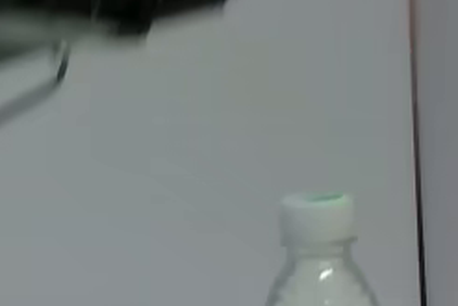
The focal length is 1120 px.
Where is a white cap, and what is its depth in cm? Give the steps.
Pixel: (318, 219)
Endpoints: (280, 218), (353, 218)
Apparent size = 353 - 280 = 73 px
Real size ~ 3.0 cm
Depth = focal length * real size / apparent size = 1120 * 3.0 / 73 = 46.0 cm
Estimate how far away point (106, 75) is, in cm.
88.4
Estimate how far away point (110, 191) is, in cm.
89.3
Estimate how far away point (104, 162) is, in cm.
89.0
